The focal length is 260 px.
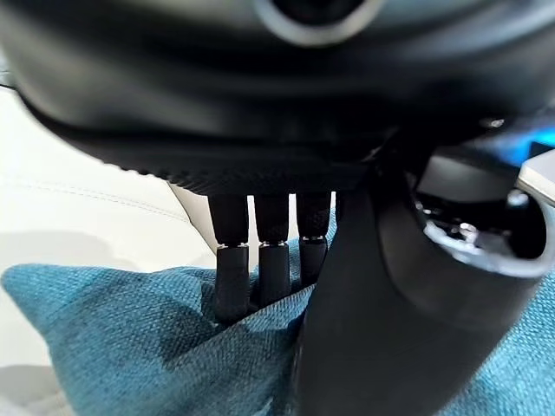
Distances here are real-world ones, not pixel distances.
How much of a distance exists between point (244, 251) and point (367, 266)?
0.06 meters

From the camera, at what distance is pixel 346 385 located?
0.09m

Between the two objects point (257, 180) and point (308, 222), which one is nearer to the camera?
point (257, 180)

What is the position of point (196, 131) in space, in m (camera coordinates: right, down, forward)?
(-0.022, -0.020, 0.061)

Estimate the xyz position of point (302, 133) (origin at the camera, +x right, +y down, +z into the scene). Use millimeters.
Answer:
(3, -20, 63)

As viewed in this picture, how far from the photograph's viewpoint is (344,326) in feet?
0.26

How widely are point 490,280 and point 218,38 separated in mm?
74

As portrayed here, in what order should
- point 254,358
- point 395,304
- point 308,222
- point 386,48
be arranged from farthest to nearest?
point 308,222 > point 254,358 > point 395,304 > point 386,48

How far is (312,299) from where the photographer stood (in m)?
0.09

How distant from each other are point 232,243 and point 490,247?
0.09m

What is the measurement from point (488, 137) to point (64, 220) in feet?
0.91

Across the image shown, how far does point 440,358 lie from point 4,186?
0.31 meters

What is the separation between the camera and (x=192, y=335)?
4.03 inches

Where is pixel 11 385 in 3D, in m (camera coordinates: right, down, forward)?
(-0.135, 0.081, 0.123)

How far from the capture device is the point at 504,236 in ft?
0.20

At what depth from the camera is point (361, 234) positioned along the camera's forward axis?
0.240 feet

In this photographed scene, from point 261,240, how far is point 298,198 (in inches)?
1.11

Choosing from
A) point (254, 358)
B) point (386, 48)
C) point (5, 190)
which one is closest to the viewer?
point (386, 48)

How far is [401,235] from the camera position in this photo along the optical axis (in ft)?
0.21

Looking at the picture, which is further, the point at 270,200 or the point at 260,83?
the point at 270,200

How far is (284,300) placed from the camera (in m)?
0.11

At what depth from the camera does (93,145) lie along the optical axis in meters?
0.06

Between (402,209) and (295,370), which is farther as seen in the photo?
(295,370)
